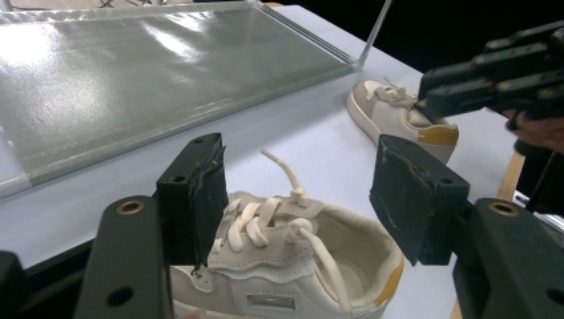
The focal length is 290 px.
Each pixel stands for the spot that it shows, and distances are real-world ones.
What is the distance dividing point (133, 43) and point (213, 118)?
0.169 meters

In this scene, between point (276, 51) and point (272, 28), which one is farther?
point (272, 28)

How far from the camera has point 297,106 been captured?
1.166ft

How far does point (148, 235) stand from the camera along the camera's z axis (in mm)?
62

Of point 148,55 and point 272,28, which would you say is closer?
point 148,55

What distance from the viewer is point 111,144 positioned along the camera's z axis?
240 mm

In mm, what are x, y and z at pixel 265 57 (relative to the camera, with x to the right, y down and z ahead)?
(-25, -149, 421)

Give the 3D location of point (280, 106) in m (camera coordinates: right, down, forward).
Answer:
(-0.003, -0.063, 0.346)

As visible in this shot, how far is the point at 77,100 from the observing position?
0.269 metres

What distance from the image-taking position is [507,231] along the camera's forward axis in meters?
0.061

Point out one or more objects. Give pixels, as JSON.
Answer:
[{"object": "small cream sneaker", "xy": [293, 266]}]

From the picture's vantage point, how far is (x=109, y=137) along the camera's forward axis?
248 mm

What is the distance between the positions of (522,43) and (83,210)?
342 millimetres

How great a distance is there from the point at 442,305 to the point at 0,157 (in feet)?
1.134

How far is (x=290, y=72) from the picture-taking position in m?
0.410

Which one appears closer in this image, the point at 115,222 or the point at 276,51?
the point at 115,222

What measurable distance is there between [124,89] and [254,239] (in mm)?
251

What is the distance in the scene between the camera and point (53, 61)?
0.980 feet
